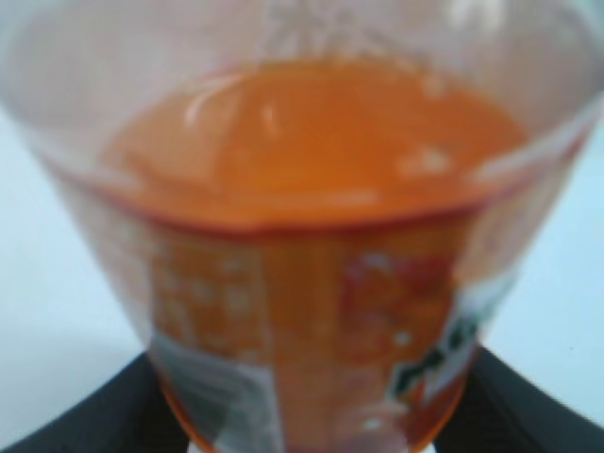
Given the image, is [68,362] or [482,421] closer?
[482,421]

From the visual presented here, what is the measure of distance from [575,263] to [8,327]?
0.259 meters

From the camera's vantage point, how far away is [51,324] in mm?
205

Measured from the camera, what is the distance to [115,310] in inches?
8.27

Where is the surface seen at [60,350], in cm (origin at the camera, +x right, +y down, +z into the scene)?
(-10.1, 5.8, 19.6)

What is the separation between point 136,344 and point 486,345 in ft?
0.483

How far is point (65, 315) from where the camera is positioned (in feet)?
0.683

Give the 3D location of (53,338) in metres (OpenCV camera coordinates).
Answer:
(-0.106, 0.054, 0.200)

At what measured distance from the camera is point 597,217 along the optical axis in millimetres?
243

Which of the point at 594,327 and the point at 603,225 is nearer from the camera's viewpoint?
the point at 594,327

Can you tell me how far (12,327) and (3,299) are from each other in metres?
0.018

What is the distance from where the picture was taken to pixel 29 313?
0.686 feet

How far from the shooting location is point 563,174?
0.264 m

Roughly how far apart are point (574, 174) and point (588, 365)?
0.120 m

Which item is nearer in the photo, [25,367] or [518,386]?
[518,386]

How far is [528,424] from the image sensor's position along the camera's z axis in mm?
72

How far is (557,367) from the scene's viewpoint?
18.7cm
